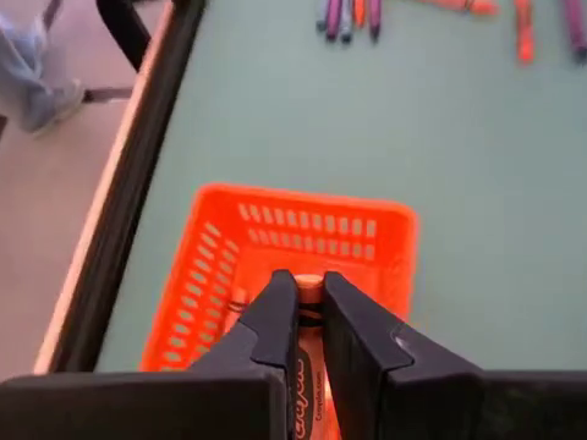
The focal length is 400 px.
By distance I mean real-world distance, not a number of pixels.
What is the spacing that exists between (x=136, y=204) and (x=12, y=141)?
1.576 meters

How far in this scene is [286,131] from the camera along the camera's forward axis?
31.6 cm

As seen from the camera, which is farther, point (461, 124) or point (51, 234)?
point (51, 234)

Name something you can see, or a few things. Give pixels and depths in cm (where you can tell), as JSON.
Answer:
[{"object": "orange bin", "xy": [354, 238], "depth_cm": 22.6}, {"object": "orange crayon", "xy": [305, 366]}]

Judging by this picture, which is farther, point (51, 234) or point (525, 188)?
point (51, 234)

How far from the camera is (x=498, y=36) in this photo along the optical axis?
321mm

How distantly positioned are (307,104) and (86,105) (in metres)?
1.501

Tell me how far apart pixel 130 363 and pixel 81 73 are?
64.56 inches

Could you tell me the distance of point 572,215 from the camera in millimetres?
249

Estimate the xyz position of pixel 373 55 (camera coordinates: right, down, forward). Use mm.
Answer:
(67, -138, 336)

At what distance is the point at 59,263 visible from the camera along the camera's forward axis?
1.186 metres

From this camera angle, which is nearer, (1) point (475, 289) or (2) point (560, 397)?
(2) point (560, 397)

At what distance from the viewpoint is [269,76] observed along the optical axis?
1.121ft

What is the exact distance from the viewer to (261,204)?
0.717 feet

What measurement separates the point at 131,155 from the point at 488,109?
0.280m

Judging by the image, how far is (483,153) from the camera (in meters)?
0.278

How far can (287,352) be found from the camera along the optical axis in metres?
0.064

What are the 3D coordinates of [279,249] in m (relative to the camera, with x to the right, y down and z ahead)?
(-0.009, 0.019, 0.255)
